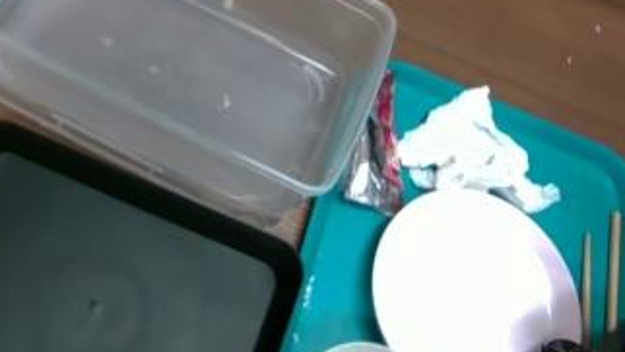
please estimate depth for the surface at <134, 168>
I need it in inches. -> The depth is 19.6 in.
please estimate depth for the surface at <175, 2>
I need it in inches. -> The depth is 22.4 in.
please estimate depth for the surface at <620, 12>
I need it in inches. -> The depth is 29.9 in.
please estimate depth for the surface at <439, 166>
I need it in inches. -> The depth is 23.2 in.
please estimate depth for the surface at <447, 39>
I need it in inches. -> The depth is 26.2 in.
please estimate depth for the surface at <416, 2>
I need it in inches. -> The depth is 26.4 in.
